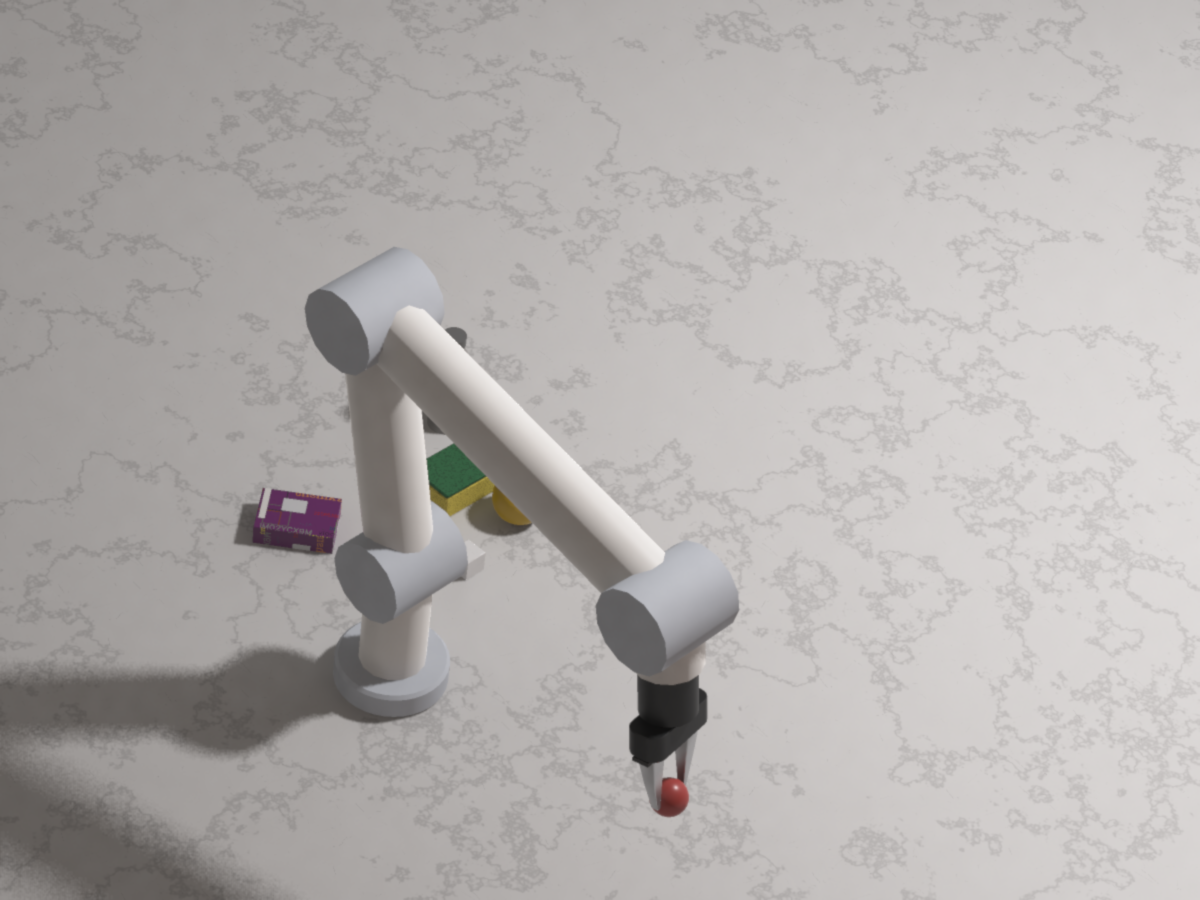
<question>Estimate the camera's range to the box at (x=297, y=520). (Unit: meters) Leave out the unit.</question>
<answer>4.39</answer>
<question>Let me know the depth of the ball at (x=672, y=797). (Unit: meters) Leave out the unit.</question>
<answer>3.94</answer>
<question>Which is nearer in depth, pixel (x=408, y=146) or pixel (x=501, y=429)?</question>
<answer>pixel (x=501, y=429)</answer>
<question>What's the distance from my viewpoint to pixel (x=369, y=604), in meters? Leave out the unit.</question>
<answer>4.11</answer>
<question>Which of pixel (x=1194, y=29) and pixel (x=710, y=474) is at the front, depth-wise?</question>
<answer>pixel (x=710, y=474)</answer>
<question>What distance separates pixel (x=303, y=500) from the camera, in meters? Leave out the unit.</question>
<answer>4.41</answer>
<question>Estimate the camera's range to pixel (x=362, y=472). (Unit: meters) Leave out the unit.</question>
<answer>4.03</answer>
